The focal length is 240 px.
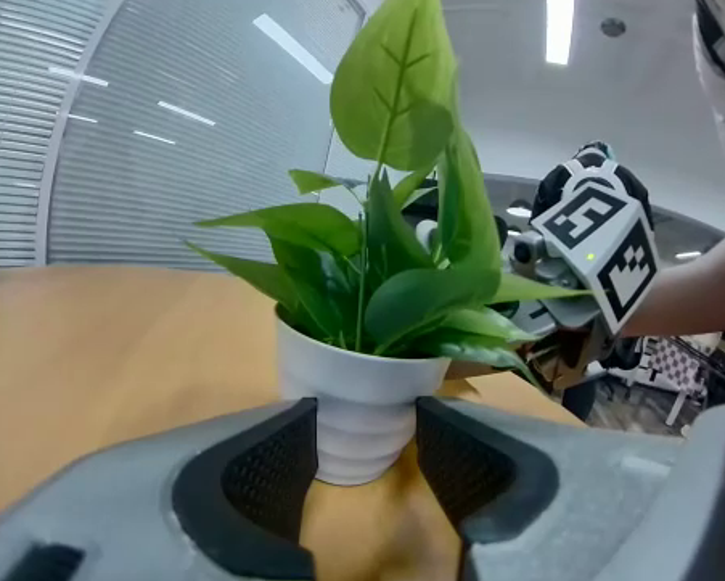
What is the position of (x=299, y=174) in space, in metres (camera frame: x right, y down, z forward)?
(-0.034, -0.063, 0.123)

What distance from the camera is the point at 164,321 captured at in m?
0.289

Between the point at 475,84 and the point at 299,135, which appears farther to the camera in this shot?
the point at 475,84

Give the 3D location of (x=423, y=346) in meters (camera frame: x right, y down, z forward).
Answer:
(0.032, 0.029, 0.122)

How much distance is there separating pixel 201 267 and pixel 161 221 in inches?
8.81

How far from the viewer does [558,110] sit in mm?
2057

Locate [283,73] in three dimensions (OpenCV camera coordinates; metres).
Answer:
(-0.358, -0.958, 0.829)

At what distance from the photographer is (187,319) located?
315 millimetres

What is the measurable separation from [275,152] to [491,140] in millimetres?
2921

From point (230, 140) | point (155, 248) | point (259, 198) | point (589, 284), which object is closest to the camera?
point (589, 284)

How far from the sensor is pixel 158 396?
0.539 feet

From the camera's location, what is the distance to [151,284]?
0.409 meters

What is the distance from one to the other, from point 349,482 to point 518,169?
3412 millimetres

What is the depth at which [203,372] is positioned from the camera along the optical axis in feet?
0.714

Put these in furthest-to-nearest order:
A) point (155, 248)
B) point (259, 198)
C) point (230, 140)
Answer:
point (259, 198) > point (230, 140) > point (155, 248)

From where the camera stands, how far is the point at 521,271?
17.9cm

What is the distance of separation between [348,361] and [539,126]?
3712mm

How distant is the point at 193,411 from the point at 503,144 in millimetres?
3605

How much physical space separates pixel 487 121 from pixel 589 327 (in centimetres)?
362.7

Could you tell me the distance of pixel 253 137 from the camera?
0.836m

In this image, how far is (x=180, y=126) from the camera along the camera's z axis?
23.55 inches

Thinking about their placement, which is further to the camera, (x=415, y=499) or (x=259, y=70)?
(x=259, y=70)

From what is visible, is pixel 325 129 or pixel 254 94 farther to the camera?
pixel 325 129
